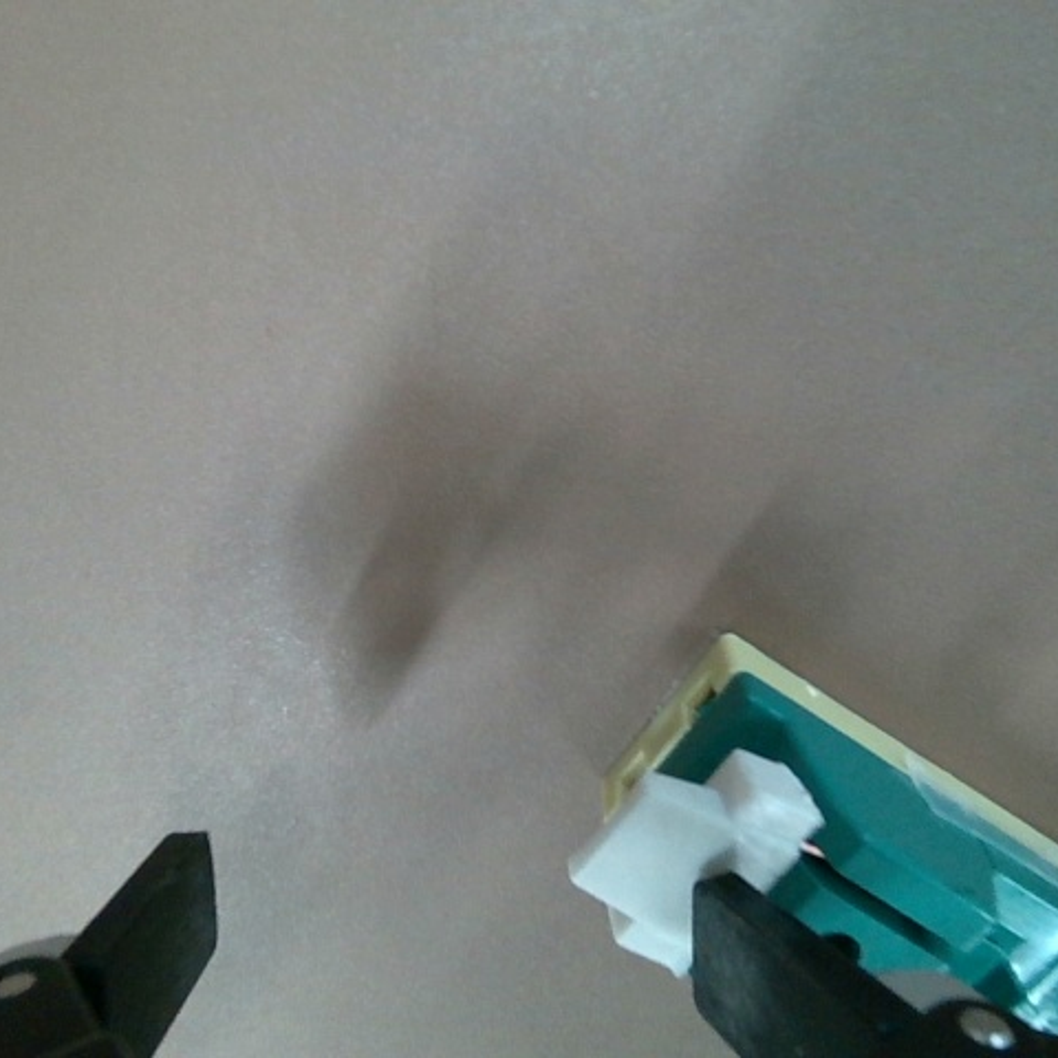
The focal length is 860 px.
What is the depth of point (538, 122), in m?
0.14
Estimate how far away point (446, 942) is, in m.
0.20
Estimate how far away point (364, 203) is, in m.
0.15
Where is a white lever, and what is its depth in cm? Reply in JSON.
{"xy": [691, 847], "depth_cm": 13.3}
